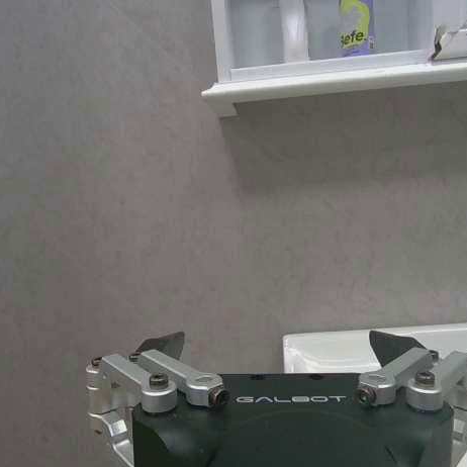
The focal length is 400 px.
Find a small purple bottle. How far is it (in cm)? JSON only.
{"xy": [358, 20], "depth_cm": 52.2}
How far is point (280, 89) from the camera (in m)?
0.511
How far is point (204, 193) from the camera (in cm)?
65.7
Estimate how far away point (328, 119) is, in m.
0.626
